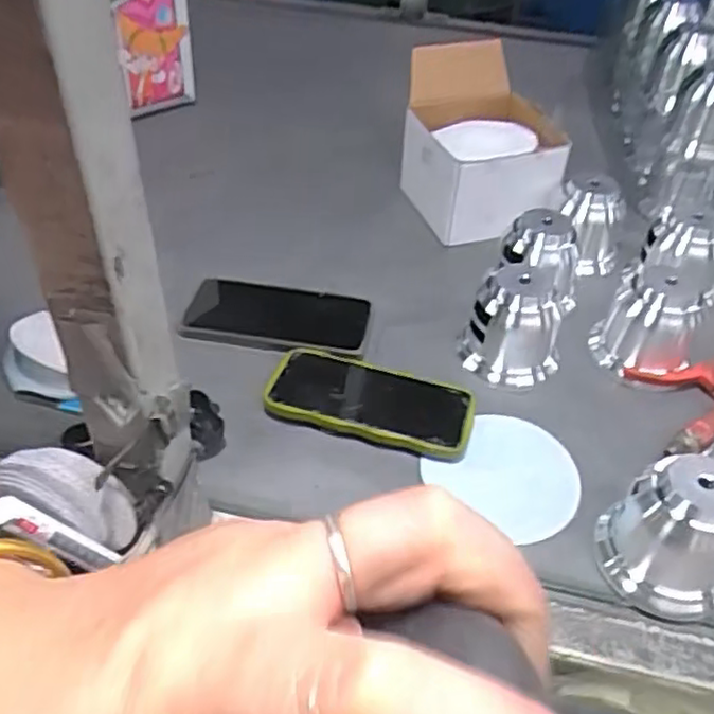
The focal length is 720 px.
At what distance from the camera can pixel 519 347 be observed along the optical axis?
24.14 inches

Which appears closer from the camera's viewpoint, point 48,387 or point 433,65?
point 48,387

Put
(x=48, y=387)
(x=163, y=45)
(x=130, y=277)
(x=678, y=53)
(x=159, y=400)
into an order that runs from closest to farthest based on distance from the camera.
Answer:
(x=130, y=277) < (x=159, y=400) < (x=48, y=387) < (x=678, y=53) < (x=163, y=45)

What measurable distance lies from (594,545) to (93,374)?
14.43 inches

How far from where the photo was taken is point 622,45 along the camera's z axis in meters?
1.040

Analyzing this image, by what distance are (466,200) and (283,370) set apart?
0.291m

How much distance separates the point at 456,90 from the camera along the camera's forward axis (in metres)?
0.812

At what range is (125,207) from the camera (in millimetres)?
309

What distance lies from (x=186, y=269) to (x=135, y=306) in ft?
2.026

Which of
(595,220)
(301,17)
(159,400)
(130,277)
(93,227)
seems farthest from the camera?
(301,17)

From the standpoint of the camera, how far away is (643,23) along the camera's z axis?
3.138 feet

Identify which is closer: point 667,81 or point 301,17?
point 667,81

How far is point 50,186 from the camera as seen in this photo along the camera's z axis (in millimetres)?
292

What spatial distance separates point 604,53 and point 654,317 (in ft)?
2.180

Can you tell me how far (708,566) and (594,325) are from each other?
28.2cm

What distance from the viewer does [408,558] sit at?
5.19 inches

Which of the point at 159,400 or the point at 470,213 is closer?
the point at 159,400

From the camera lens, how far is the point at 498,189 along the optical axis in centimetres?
76.2

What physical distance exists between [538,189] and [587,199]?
0.058 m

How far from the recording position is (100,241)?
0.304m

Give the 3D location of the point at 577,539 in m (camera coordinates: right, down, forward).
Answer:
(0.159, 0.131, 0.519)

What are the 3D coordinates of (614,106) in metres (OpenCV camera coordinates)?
(0.374, -0.363, 1.046)

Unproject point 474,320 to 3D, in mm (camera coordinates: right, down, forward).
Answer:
(100, -31, 620)
